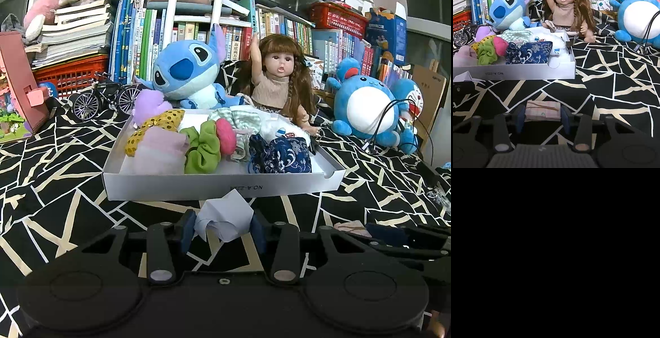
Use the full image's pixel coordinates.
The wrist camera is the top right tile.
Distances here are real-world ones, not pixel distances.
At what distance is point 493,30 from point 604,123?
556mm

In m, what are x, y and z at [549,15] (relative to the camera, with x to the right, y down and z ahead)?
(-0.023, -0.264, 0.483)

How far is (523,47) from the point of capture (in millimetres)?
249

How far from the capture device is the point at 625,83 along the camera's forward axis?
231 mm

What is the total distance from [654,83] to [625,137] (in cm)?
23.0

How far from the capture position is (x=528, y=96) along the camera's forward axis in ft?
0.683

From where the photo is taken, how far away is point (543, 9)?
480 millimetres

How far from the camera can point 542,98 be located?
0.671 ft

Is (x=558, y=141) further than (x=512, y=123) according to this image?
Yes

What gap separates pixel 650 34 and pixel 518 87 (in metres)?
0.413

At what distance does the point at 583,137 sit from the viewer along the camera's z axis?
0.221 ft

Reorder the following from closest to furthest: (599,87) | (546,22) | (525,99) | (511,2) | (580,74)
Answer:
1. (525,99)
2. (599,87)
3. (580,74)
4. (511,2)
5. (546,22)

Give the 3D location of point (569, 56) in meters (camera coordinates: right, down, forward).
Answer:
(0.030, -0.060, 0.297)

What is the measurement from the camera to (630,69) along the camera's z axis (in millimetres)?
271

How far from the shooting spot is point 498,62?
0.283 metres

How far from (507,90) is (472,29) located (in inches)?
17.12

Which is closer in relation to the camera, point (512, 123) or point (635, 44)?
point (512, 123)
